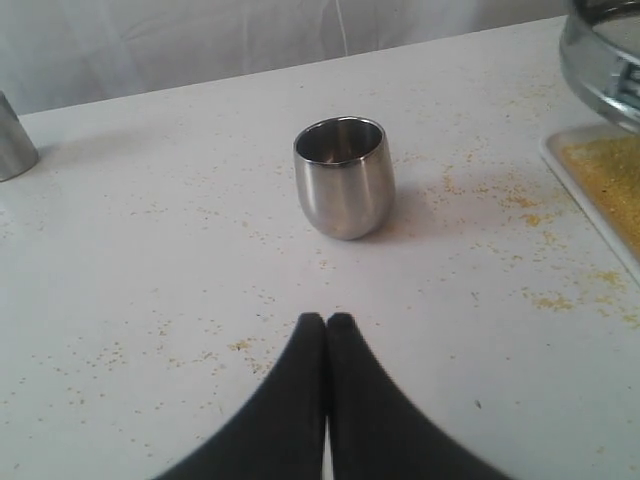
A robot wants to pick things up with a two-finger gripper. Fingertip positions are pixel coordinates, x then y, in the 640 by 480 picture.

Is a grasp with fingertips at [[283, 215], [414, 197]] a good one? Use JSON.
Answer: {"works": false, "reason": "slips"}

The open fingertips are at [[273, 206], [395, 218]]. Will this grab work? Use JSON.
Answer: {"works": false, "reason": "slips"}

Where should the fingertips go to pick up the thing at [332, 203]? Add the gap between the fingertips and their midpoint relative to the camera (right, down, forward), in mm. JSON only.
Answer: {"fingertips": [[283, 184], [403, 165]], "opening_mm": 90, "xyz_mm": [18, -32, 366]}

